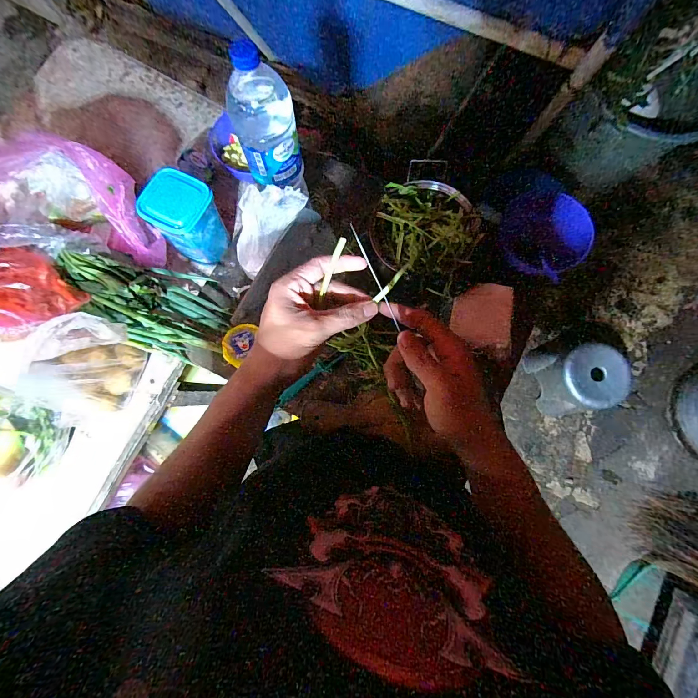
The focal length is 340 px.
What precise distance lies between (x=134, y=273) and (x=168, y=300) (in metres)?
0.069

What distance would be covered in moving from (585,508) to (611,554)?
168 millimetres

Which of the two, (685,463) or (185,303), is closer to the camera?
(185,303)

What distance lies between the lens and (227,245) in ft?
2.197

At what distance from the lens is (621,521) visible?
1.280m

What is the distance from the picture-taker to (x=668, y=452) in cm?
131.3

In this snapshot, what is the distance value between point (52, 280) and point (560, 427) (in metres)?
1.589

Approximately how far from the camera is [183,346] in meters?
0.621

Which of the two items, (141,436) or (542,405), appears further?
(542,405)

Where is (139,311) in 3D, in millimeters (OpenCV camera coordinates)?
(-343, -62, 559)

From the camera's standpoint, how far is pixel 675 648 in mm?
1032

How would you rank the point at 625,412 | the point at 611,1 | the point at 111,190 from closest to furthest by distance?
the point at 111,190 < the point at 611,1 < the point at 625,412

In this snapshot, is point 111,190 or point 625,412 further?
point 625,412

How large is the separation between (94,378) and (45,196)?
12.42 inches

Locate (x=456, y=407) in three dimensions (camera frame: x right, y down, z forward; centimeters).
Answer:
(18.7, 10.1, 59.3)

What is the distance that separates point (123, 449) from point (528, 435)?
1.352m

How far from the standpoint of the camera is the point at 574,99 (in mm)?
785

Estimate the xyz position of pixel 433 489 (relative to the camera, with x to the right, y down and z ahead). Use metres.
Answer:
(0.132, 0.219, 0.532)

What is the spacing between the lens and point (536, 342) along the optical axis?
139.5cm

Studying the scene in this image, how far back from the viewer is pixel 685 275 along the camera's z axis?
1.408 metres

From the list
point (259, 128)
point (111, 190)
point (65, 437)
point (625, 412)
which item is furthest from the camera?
point (625, 412)

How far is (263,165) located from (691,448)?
5.722 feet

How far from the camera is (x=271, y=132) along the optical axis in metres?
0.466
